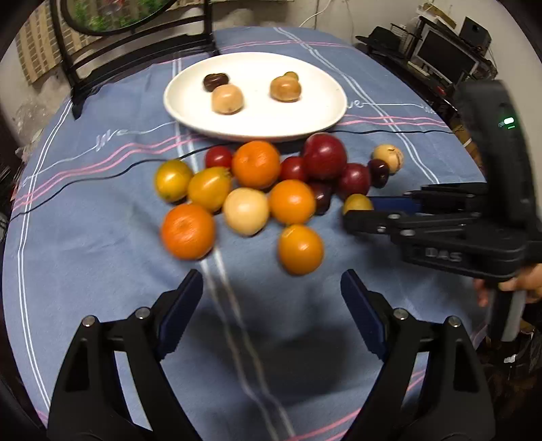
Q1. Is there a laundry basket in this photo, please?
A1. No, there isn't.

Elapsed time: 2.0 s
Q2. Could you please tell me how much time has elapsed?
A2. The elapsed time is 2.0 seconds.

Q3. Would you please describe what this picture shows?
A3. The picture shows a group of round, fruit-like items in orange, yellow and dark red on a blue striped cloth, near a white oval dish holding a few more, with a black gripper in front and a hand holding a black device at the right.

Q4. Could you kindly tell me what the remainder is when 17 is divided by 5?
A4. The remainder is 2.

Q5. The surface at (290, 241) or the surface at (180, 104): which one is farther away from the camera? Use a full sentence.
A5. Looking at the surface at (290, 241) and the surface at (180, 104), the one further back is the surface at (180, 104).

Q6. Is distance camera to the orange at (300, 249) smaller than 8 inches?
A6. yes

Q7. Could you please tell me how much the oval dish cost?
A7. I'm sorry, but the price of the dish can't be determined from the photo.

